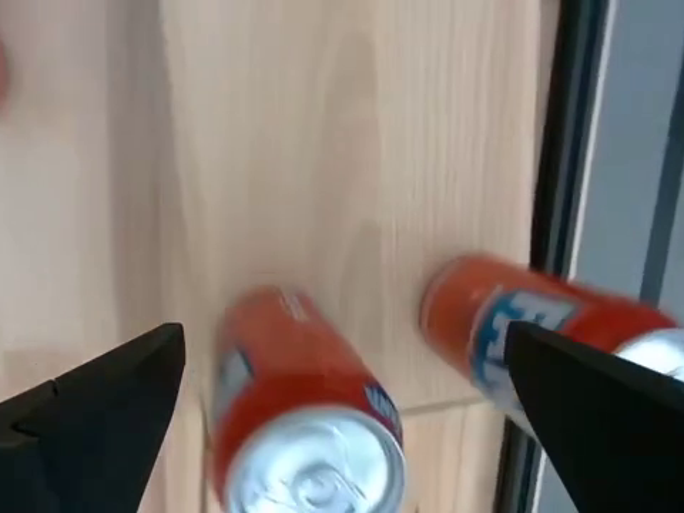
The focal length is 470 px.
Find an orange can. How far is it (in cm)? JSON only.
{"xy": [305, 432], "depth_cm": 12.8}
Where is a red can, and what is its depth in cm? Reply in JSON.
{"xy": [483, 294], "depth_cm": 20.9}
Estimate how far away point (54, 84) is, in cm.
24.8
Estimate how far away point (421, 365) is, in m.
0.27
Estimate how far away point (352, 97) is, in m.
0.23
